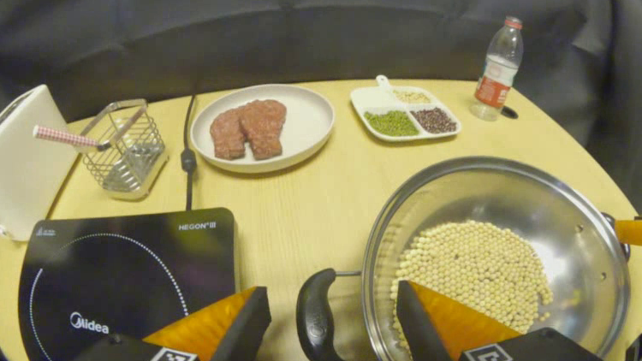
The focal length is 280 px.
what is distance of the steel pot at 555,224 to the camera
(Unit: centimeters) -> 23 cm
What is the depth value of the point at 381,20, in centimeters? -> 45 cm
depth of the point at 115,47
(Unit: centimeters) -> 37 cm
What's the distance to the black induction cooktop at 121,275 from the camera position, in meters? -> 0.19 m
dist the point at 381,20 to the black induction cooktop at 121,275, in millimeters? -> 608 mm
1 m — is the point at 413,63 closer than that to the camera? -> Yep
